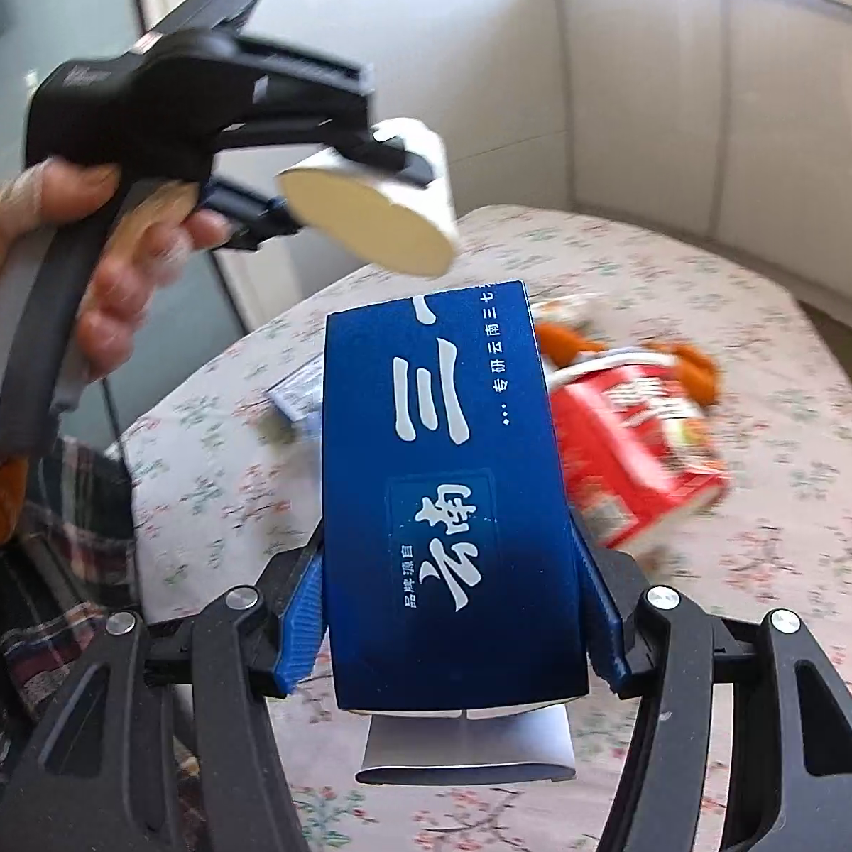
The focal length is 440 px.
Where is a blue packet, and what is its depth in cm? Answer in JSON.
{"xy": [451, 591], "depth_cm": 8.8}
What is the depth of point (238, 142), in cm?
12.2
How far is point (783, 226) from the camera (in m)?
0.690
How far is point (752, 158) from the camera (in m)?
0.649
